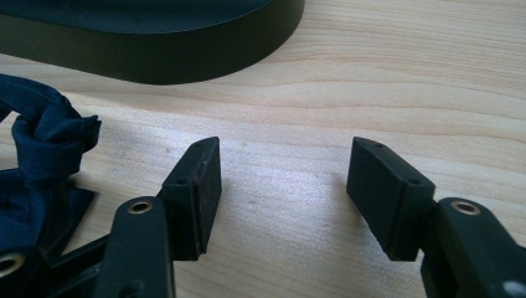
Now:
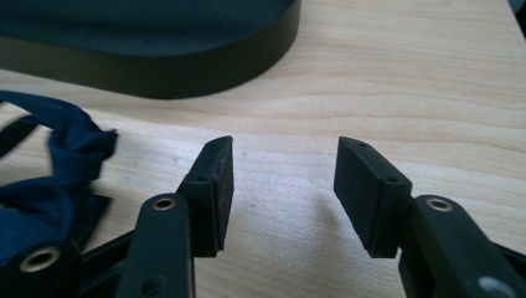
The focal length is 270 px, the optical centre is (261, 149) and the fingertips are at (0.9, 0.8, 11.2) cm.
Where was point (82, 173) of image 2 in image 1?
[56, 166]
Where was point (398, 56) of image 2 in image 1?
[412, 41]
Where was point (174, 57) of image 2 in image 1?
[166, 36]
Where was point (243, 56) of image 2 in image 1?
[244, 37]
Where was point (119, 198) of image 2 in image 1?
[105, 192]
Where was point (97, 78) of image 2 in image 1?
[82, 59]
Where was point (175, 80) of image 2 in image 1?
[168, 62]
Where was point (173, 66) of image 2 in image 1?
[165, 46]
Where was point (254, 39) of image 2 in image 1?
[257, 17]
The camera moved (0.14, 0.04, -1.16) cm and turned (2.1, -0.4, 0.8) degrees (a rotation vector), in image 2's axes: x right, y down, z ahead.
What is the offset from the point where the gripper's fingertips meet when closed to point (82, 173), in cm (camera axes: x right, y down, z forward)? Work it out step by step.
In image 1: (56, 166)
Lens distortion: small
Corrected for the turn = (56, 166) rotated by (-2.1, 0.4, -0.8) degrees = (59, 179)
Parallax in x = 59 - 82 = -23 px
Pixels from centre = 59 - 261 = -202 px
Depth = (focal length * move right - pixels from centre * move ahead) / parallax = (270 * 0.14 - (-202) * (-1.16)) / (-23) = (37.8 - 234.32) / (-23) = -196.52 / (-23) = 8.5 cm
Right of the camera = (x - centre x) * depth / focal length = (82 - 261) * 8.5 / 270 = -5.6 cm
Down from the camera = (y - centre y) * depth / focal length = (173 - 149) * 8.5 / 270 = 0.8 cm
Offset = (right, down, depth) - fingertips = (-5.6, 0.8, 8.5) - (0.9, 0.8, 11.2) = (-6.5, 0.0, -2.7) cm
Between the fingers? no
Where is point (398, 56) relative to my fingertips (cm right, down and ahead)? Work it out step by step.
In image 1: (412, 41)
Lens distortion: small
Corrected for the turn = (412, 41) rotated by (-2.1, 0.4, -0.8) degrees = (411, 50)
Parallax in x = 411 - 398 = 13 px
Pixels from centre = 411 - 261 = 150 px
Depth = (focal length * move right - pixels from centre * move ahead) / parallax = (270 * 0.14 - 150 * (-1.16)) / 13 = (37.8 - (-174)) / 13 = 211.8 / 13 = 16.3 cm
Right of the camera = (x - centre x) * depth / focal length = (398 - 261) * 16.3 / 270 = 8.3 cm
Down from the camera = (y - centre y) * depth / focal length = (56 - 149) * 16.3 / 270 = -5.6 cm
Offset = (right, down, depth) - fingertips = (8.3, -5.6, 16.3) - (0.9, 0.8, 11.2) = (7.4, -6.4, 5.1) cm
Between the fingers? no
